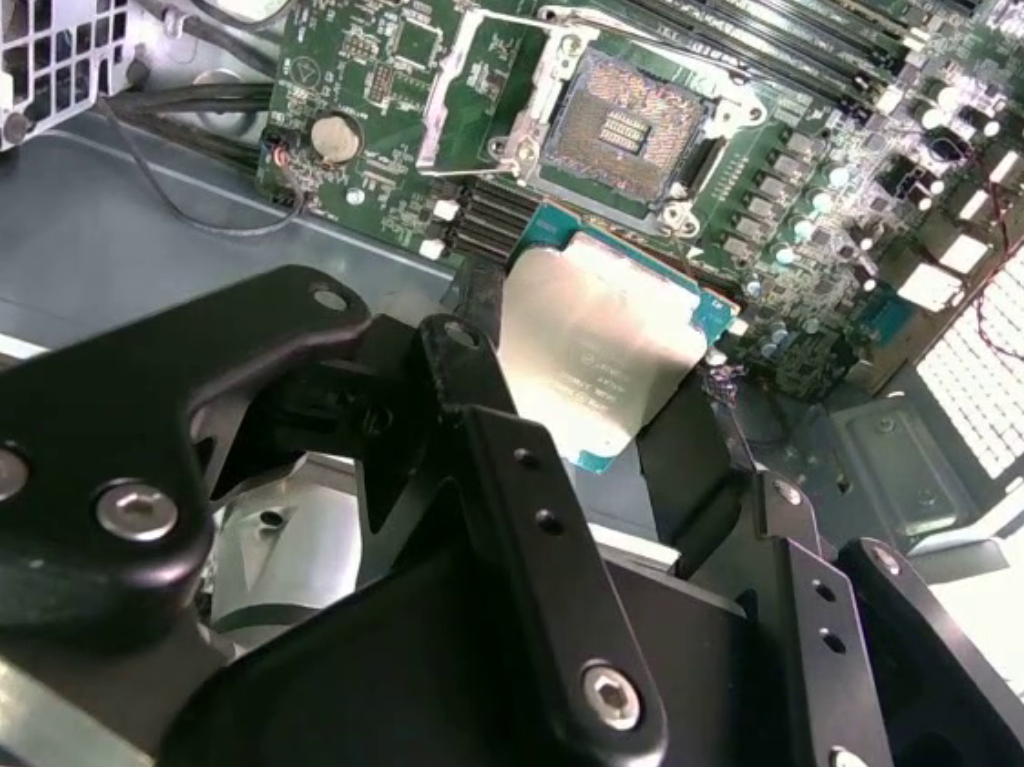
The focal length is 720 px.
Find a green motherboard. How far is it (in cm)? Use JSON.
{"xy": [870, 61], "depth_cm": 28.4}
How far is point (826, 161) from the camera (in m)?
0.312
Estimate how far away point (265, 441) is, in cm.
10.1
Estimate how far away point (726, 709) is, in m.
0.077
